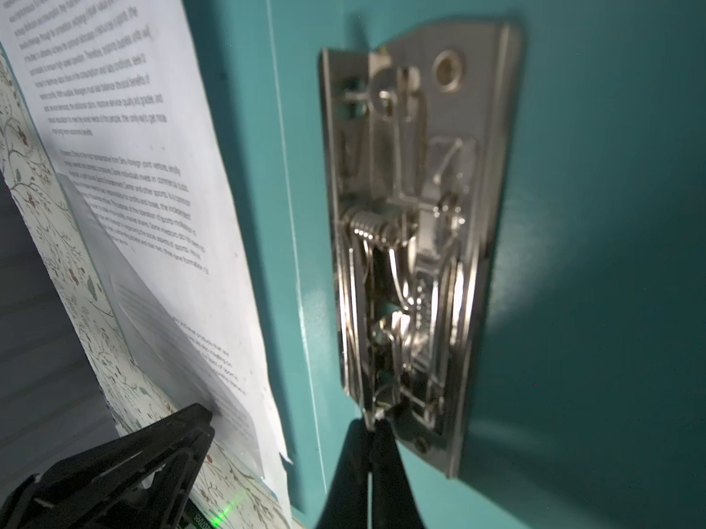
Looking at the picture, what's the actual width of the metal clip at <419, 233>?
3.5 cm

